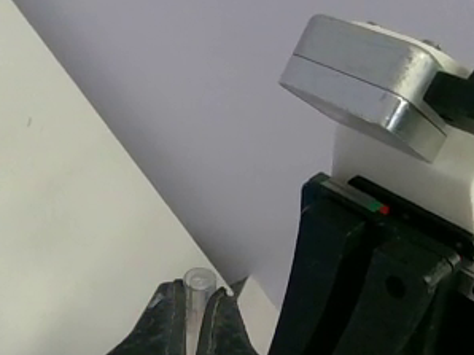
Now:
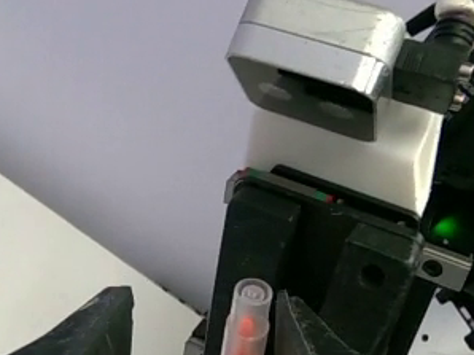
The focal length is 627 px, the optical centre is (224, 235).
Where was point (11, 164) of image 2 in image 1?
[89, 84]
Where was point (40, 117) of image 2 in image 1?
[134, 44]
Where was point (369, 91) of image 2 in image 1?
moved
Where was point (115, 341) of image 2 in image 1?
on the gripper
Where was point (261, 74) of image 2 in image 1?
moved
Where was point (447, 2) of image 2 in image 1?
moved
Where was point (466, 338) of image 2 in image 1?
out of view
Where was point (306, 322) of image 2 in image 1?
on the gripper
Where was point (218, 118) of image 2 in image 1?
hidden
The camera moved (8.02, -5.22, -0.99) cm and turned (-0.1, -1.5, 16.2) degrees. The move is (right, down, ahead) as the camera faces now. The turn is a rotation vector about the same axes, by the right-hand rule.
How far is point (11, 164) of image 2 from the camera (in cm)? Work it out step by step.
Same point in image 1: (89, 84)
Lens distortion: small
With the camera's turn undone = (89, 84) rotated by (0.1, 1.5, -16.2) degrees = (69, 125)
Parallax in x = 69 - 11 = 58 px
Pixels from centre = 69 - 224 = -155 px
Depth = (focal length * move right - pixels from centre * move ahead) / parallax = (627 * 8.02 - (-155) * (-0.99)) / 58 = (5028.54 - 153.45) / 58 = 4875.09 / 58 = 84.1 cm
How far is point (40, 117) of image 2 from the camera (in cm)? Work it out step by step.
Same point in image 1: (134, 44)
Lens distortion: small
With the camera's turn undone = (134, 44) rotated by (0.1, 1.5, -16.2) degrees = (101, 74)
Parallax in x = 101 - 40 = 61 px
Pixels from centre = 101 - 224 = -123 px
Depth = (focal length * move right - pixels from centre * move ahead) / parallax = (627 * 8.02 - (-123) * (-0.99)) / 61 = (5028.54 - 121.77) / 61 = 4906.77 / 61 = 80.4 cm
